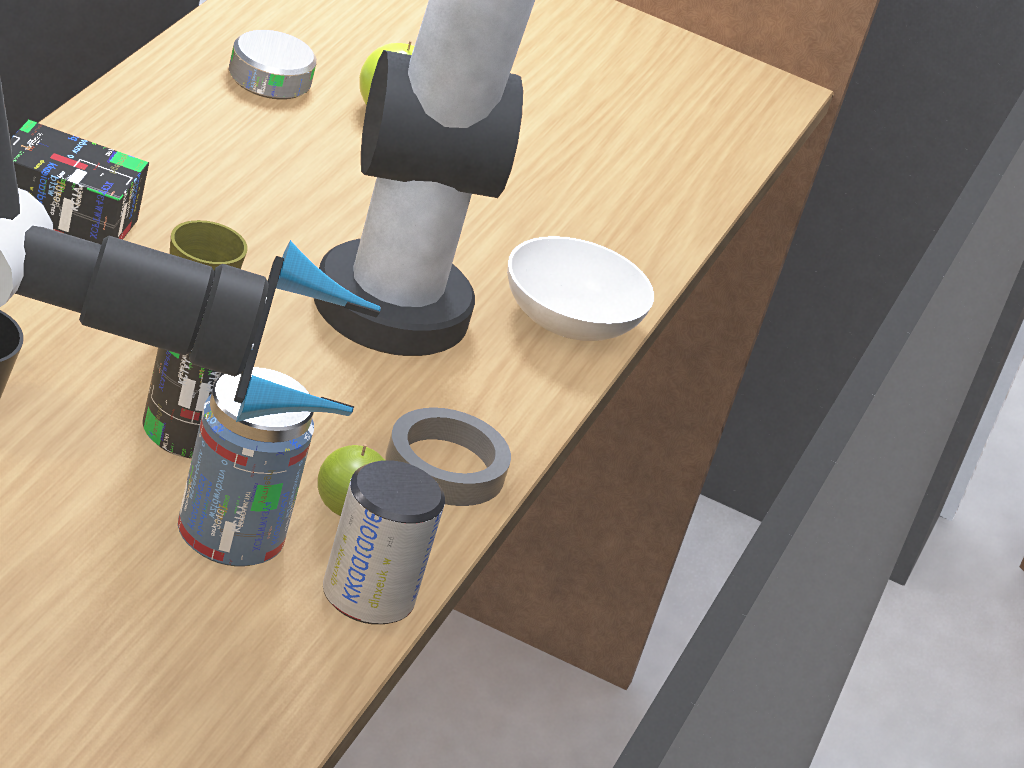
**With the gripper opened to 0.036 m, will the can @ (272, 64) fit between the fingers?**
no

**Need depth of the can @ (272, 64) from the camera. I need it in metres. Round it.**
2.7 m

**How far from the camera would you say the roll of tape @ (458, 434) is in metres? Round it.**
2.3 m

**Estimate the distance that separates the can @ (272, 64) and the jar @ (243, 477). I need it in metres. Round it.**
0.8 m

